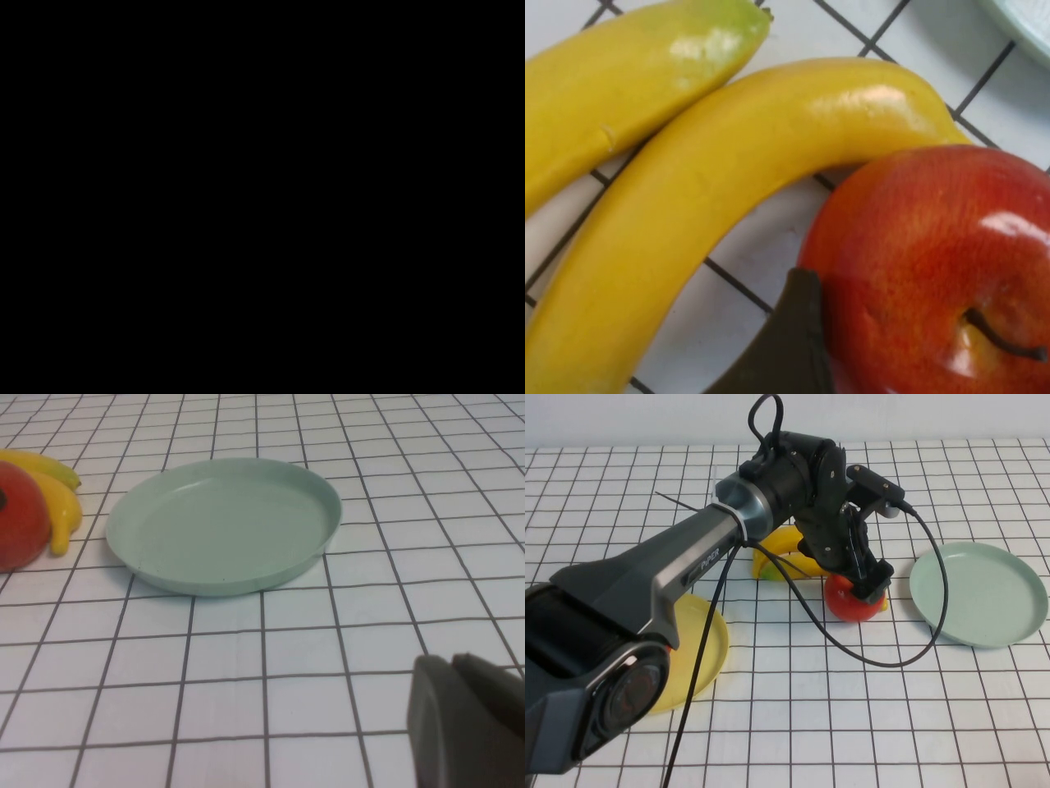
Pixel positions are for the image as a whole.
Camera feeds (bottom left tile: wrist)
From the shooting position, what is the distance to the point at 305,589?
1.147 feet

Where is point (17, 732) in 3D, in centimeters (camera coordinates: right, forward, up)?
(-13.1, 27.1, -7.1)

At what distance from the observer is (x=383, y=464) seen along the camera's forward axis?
49.3 cm

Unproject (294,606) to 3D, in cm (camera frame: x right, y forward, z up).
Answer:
(2.3, 33.7, -0.4)

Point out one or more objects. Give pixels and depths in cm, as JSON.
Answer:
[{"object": "apple", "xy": [21, 517], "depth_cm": 35.3}, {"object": "green plate", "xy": [221, 524], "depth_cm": 41.5}]

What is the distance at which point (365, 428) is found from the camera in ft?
1.84

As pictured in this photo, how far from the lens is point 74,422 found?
62.7 centimetres

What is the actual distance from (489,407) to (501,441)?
0.10 metres

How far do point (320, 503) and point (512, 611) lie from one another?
17.4 cm

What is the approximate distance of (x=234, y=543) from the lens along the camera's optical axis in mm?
394

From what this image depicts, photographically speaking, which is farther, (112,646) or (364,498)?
(364,498)

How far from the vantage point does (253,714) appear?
0.27m

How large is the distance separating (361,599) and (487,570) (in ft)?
0.32

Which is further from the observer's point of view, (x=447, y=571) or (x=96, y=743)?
(x=447, y=571)

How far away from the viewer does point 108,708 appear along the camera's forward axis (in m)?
0.28

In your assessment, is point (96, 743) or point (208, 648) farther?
point (208, 648)

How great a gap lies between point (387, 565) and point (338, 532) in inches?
2.19

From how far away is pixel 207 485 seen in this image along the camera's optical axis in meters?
0.47
